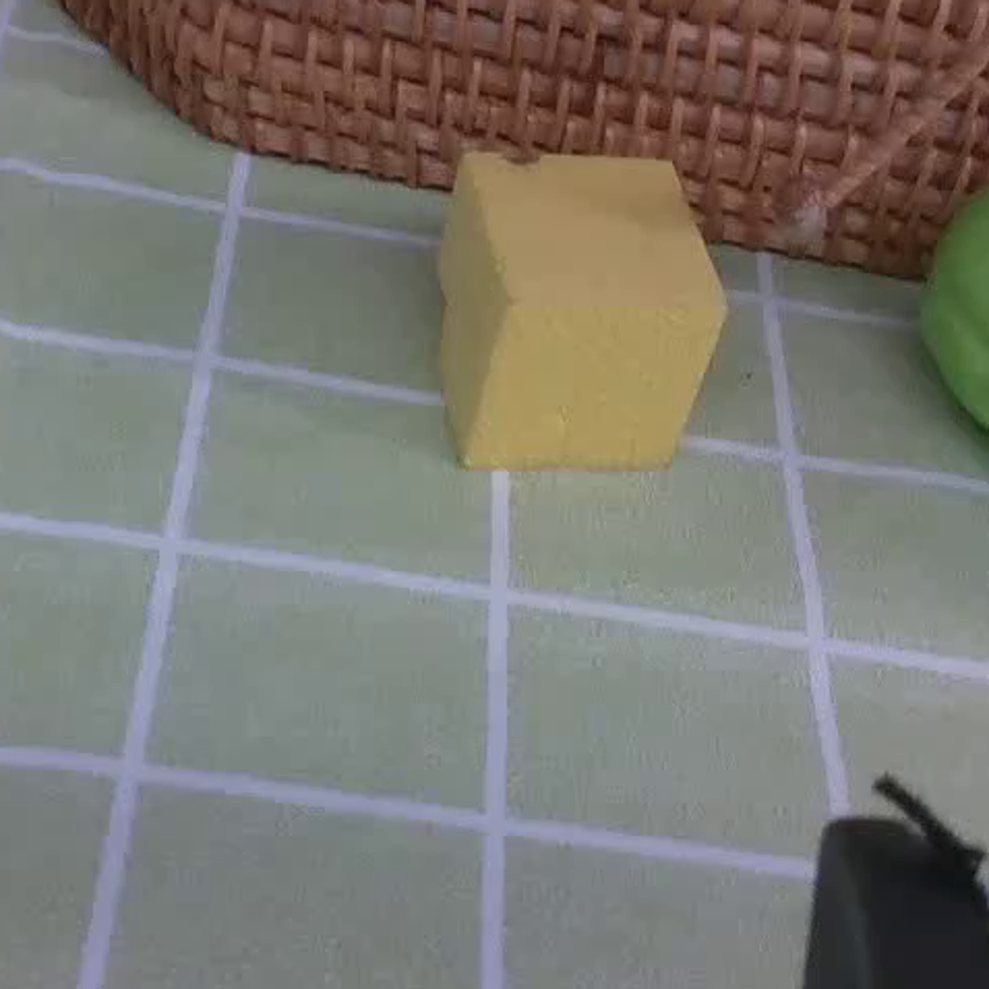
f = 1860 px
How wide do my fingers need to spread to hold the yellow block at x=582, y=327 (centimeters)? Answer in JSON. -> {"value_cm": 4.4}
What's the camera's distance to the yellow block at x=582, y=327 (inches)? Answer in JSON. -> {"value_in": 10.6}
